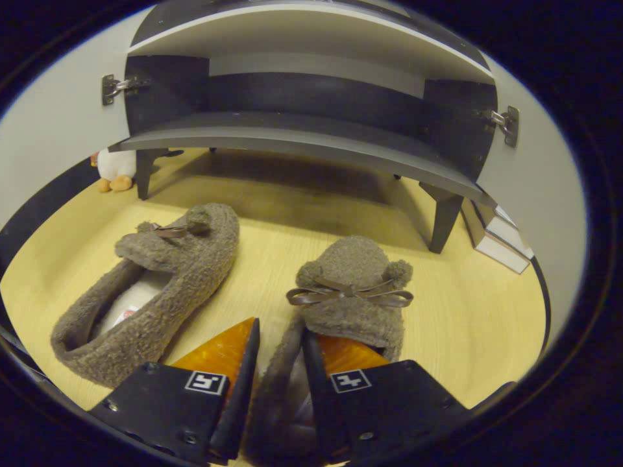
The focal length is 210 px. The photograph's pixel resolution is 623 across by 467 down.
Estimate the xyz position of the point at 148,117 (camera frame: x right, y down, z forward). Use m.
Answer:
(-0.239, -0.215, 0.195)

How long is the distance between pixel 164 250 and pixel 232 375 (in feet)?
0.311

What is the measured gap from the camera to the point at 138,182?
0.223m

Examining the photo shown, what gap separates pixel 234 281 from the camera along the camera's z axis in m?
0.180

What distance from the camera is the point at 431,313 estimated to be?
18.3 centimetres

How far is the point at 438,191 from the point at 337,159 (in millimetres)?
140

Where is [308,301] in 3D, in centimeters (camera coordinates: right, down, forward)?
(-0.1, 4.5, 11.5)

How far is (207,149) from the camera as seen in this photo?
42.8cm

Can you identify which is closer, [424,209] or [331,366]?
[331,366]

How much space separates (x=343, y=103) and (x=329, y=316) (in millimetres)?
435

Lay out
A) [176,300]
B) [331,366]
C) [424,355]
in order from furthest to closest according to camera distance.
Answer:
1. [424,355]
2. [176,300]
3. [331,366]

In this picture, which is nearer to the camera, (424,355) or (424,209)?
(424,355)

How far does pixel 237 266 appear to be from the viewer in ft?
0.633

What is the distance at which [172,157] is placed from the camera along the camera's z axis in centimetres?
37.8

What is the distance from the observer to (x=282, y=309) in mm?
167

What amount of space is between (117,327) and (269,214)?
0.226 metres

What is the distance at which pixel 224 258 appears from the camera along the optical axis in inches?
6.32

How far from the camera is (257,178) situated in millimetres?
334

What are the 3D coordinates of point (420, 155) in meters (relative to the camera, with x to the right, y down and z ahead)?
(0.137, -0.106, 0.211)

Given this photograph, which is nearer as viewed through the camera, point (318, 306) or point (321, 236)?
point (318, 306)

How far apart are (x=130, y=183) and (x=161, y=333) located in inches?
13.84

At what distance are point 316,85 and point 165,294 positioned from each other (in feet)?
1.519

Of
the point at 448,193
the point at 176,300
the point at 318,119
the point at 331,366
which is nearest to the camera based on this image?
the point at 331,366
